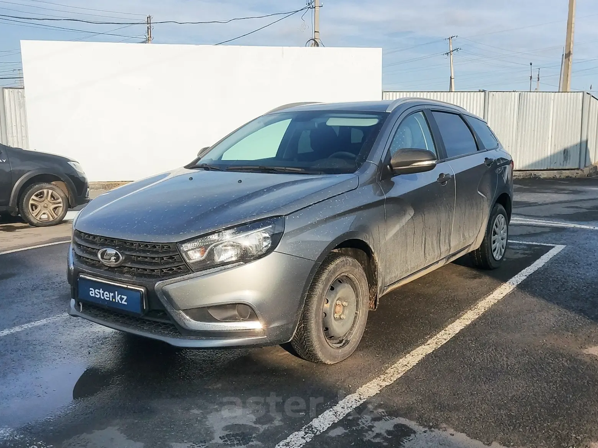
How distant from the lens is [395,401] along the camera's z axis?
11.2 ft

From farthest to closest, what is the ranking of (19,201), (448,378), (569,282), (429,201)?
(19,201) > (569,282) > (429,201) > (448,378)

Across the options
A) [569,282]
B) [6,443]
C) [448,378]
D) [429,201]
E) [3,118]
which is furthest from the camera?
[3,118]

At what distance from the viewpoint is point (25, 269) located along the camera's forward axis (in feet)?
21.7

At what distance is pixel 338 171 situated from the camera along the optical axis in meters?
4.17

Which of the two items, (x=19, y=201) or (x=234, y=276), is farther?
(x=19, y=201)

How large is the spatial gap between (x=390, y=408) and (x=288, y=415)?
0.57 metres

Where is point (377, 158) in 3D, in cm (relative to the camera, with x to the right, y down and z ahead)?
(57, -47, 430)

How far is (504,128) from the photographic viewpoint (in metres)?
19.5

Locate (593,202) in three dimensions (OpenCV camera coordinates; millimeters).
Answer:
(6223, -445, 12587)

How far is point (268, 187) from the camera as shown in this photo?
3.86 meters

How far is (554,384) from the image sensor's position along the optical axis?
11.9 feet

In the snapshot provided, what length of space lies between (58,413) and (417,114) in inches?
138

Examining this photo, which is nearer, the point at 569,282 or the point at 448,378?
the point at 448,378

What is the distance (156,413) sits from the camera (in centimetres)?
331

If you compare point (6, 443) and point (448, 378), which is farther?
point (448, 378)

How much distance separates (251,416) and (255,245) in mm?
942

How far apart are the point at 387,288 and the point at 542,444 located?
1633 mm

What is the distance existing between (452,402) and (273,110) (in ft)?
10.8

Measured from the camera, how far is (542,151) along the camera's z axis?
1967 cm

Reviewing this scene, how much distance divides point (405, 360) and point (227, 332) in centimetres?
132

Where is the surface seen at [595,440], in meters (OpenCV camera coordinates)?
(1.49, 1.09, 3.00)

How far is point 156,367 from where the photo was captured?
12.9 ft
